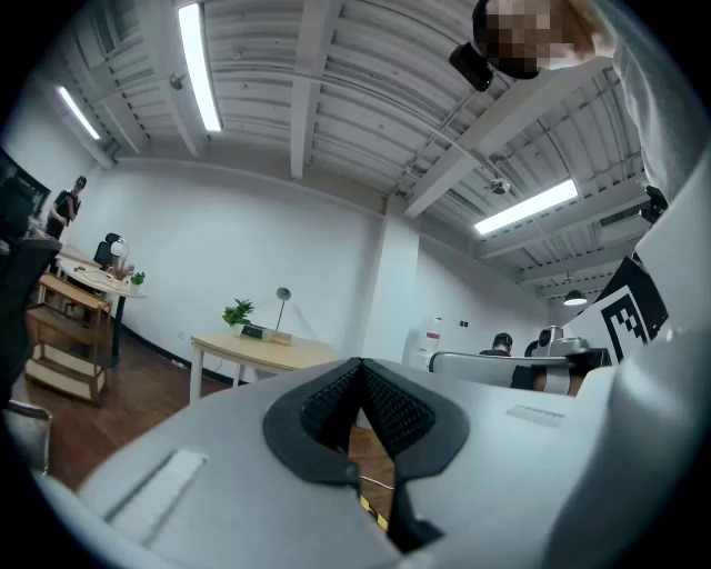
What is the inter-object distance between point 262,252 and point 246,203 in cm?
68.2

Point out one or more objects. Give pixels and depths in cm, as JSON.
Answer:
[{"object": "plant", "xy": [236, 315], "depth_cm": 111.8}]

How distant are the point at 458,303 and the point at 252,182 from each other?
347.4 centimetres

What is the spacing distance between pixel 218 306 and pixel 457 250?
3.44 metres

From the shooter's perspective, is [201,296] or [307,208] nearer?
[201,296]

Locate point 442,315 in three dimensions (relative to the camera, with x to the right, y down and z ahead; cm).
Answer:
(130.8, 50.7, 235.3)

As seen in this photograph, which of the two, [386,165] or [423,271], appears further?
[423,271]

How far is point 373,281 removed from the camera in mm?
1976

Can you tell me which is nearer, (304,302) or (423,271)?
(304,302)

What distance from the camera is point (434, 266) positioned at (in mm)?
2419

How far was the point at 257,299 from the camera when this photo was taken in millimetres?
1659

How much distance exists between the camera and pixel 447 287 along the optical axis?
244.7 cm

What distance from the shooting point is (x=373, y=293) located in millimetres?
1888

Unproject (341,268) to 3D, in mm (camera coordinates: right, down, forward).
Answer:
(-174, -160, 2014)

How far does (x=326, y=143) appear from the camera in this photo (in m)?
1.61

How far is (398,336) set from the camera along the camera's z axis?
1901mm

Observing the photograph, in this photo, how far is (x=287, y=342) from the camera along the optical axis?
1.31 m

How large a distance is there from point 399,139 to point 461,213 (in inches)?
58.50
